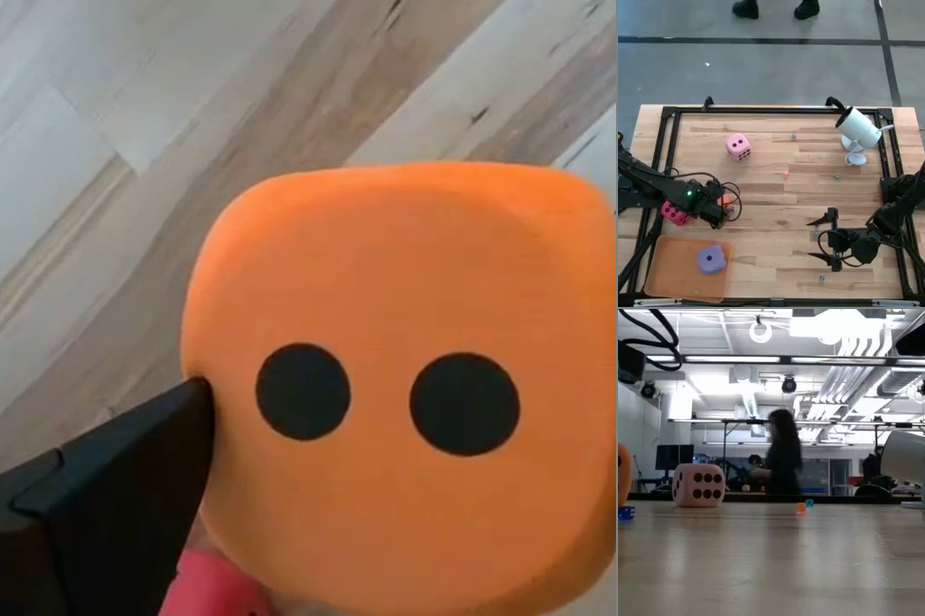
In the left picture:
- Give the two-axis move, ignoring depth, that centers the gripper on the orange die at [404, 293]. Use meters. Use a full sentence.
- Relative to where the gripper currently aims, the orange die at [404, 293] lies 0.002 metres left and 0.027 metres up.
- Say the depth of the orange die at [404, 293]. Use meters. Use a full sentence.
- The camera sees the orange die at [404, 293] at a depth of 0.092 metres.
